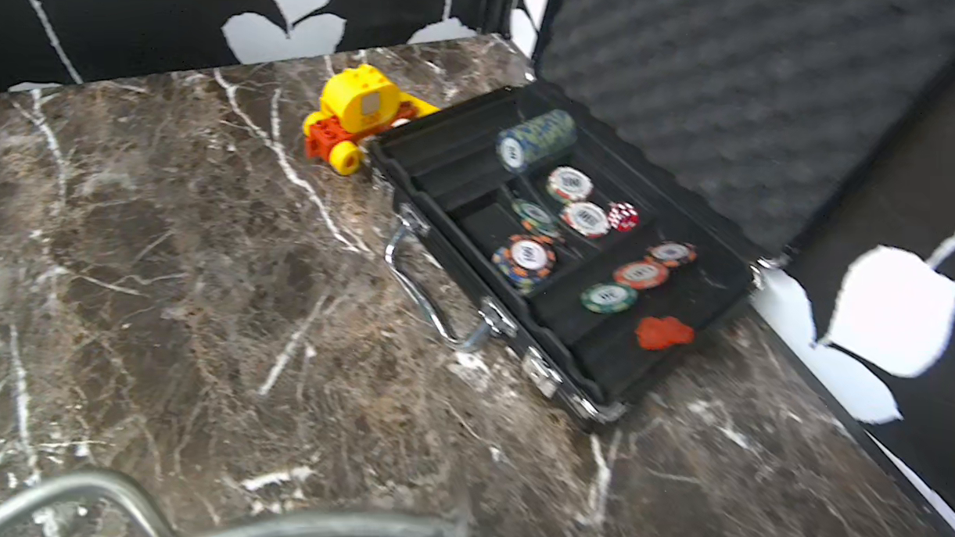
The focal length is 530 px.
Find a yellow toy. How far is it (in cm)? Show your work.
Location: (363, 105)
Endpoints: (306, 152), (395, 85)
Span in pixels = √((395 - 306)² + (152 - 85)²) = 111 px
Actual span ≈ 9.8 cm
Distance = focal length × actual span / span in pixels = 530 × 9.8 / 111 = 46.8 cm
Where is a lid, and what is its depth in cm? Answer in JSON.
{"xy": [754, 34], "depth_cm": 37.8}
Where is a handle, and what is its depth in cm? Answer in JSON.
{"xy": [91, 484], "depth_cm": 14.4}
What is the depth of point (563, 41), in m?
0.512
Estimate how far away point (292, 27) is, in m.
0.616
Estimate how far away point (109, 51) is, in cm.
55.1
